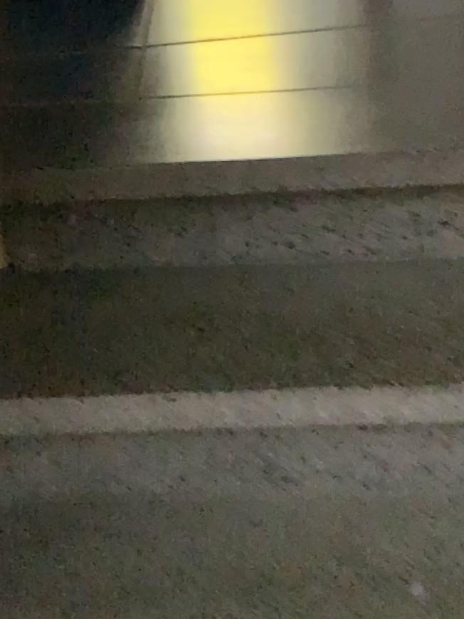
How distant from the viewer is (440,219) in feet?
4.92

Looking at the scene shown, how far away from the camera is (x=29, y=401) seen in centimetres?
131

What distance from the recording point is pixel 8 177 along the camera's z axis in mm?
1562

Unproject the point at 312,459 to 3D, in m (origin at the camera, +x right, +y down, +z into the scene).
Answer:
(0.09, 0.17, 1.33)

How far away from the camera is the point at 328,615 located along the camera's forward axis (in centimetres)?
117

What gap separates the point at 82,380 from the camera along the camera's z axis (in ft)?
4.41

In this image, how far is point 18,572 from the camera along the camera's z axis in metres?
1.28

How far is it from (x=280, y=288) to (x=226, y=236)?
0.15 m

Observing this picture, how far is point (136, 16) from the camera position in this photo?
2.50m

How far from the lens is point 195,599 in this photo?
1210 millimetres

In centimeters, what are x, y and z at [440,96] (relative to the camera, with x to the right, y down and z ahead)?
(31, -31, 165)

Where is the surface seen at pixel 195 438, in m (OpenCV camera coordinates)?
(-0.04, 0.15, 1.37)

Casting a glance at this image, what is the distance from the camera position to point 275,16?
2361mm
